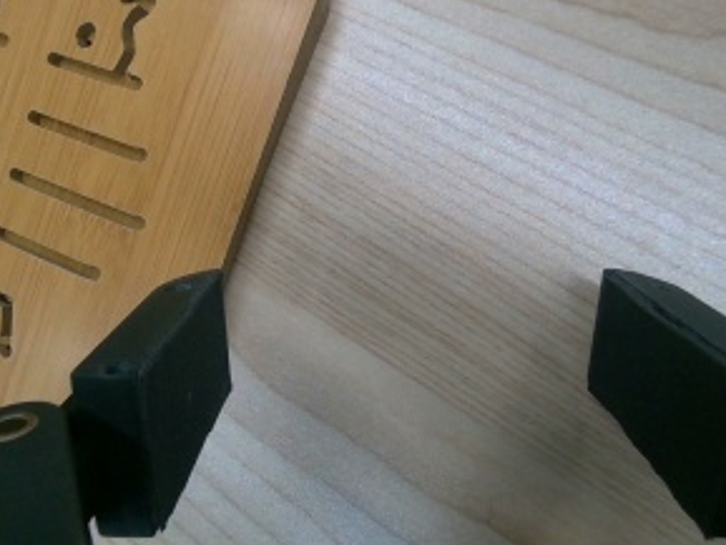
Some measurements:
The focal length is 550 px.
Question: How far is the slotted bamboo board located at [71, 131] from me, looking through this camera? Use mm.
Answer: Around 131 mm

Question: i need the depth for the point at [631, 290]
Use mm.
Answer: Around 82 mm

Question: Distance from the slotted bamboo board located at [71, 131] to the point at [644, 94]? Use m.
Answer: Around 0.128 m

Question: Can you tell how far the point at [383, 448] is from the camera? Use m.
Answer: Around 0.118 m

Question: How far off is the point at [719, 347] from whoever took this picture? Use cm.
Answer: Around 6.6 cm

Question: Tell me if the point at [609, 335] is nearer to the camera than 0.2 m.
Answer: Yes

